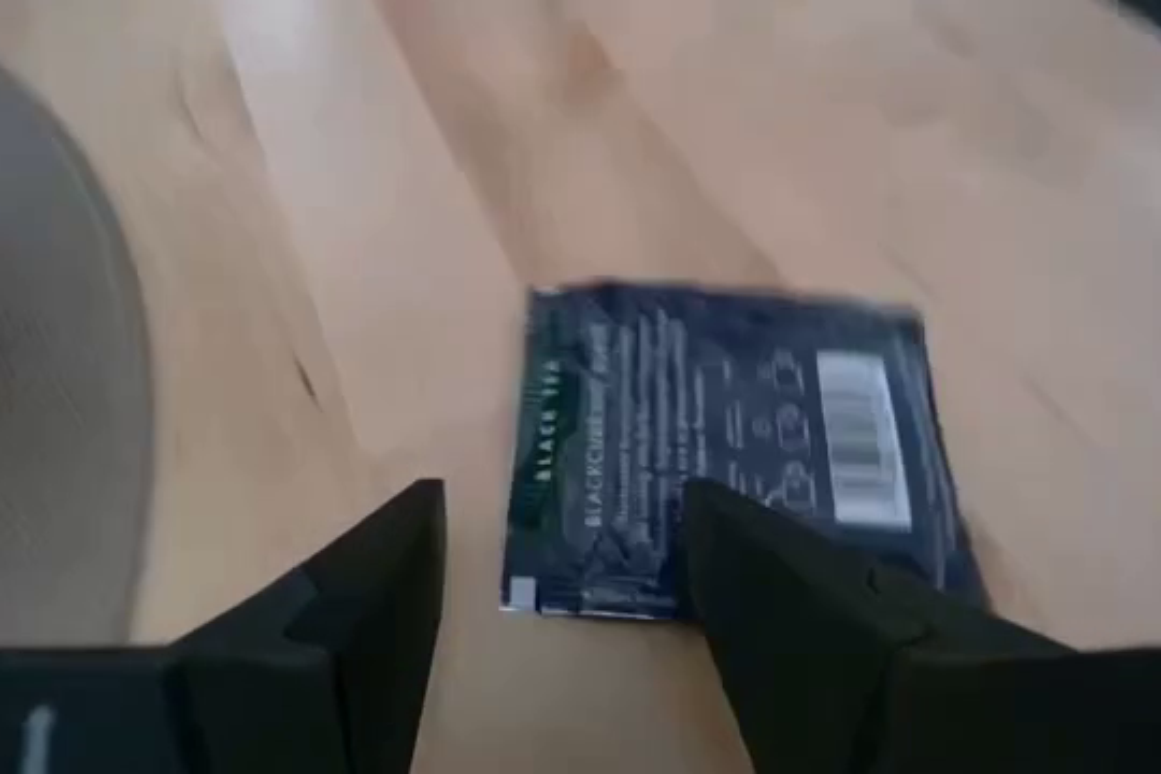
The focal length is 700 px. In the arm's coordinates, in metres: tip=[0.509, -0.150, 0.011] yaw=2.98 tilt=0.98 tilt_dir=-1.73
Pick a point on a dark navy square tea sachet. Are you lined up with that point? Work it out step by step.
Dark navy square tea sachet: at (749, 390)
Spot straight below the gripper: (567, 526)
Error right in the picture ≈ 0.033 m
Error up in the picture ≈ 0.025 m
Picture right, in the arm's axes = (cos(yaw), sin(yaw)) = (cos(2.98), sin(2.98)) = (-0.987, 0.161)
Picture up, in the arm's axes = (-sin(yaw), cos(yaw)) = (-0.161, -0.987)
Move = error right × picture right + error up × picture up = 0.033 × (-0.987, 0.161) + 0.025 × (-0.161, -0.987) = (-0.037, -0.019) m
Goal = tip + move = (0.509, -0.150) + (-0.037, -0.019) = (0.472, -0.169) m
Distance to move = √((-0.037)² + (-0.019)²) = 0.042 m
Lined up (within 0.02 m)? 0.042 ≥ 0.02, so no
